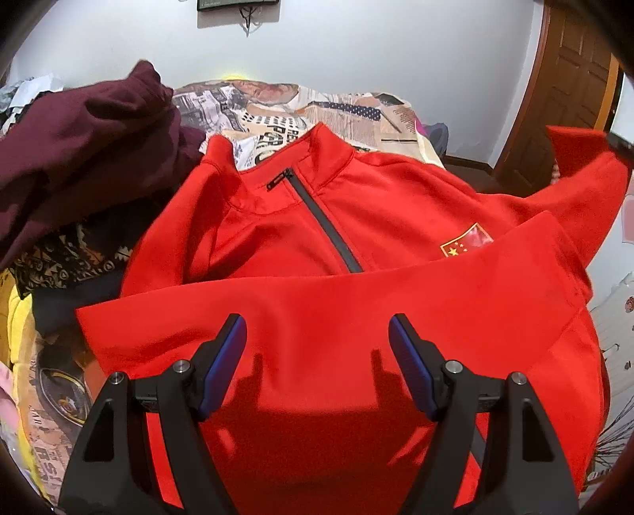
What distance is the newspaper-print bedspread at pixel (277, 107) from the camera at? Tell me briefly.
About 50.2 cm.
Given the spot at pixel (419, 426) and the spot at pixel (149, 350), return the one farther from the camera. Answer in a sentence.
The farther one is the spot at pixel (149, 350).
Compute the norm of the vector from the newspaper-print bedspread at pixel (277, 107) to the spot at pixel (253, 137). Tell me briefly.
approx 20.9 cm
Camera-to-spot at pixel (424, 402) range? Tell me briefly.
Roughly 6.7 cm.
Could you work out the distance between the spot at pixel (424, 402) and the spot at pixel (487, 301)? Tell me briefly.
About 13.0 cm apart.
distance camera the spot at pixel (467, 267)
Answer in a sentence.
The spot at pixel (467, 267) sits about 17.6 cm away.
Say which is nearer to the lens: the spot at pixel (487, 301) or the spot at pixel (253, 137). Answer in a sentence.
I'd say the spot at pixel (487, 301).
